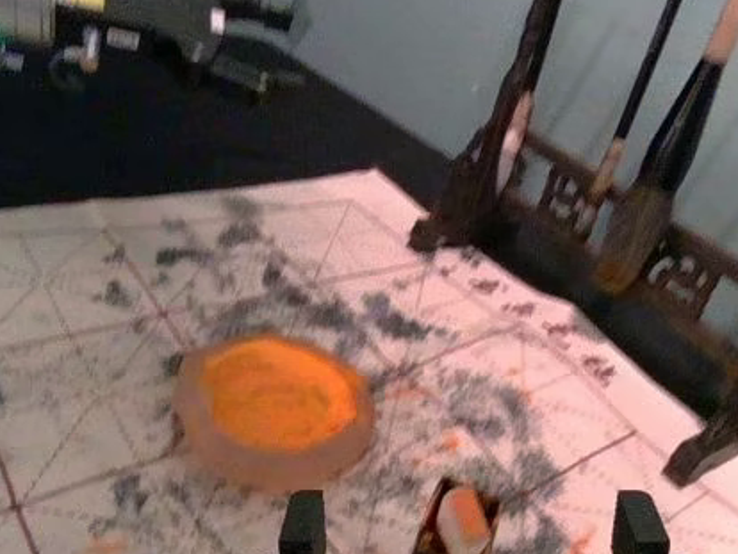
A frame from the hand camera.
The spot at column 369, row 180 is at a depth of 625 mm.
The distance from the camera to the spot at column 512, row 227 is 568 mm.
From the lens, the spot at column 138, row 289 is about 427 mm away.
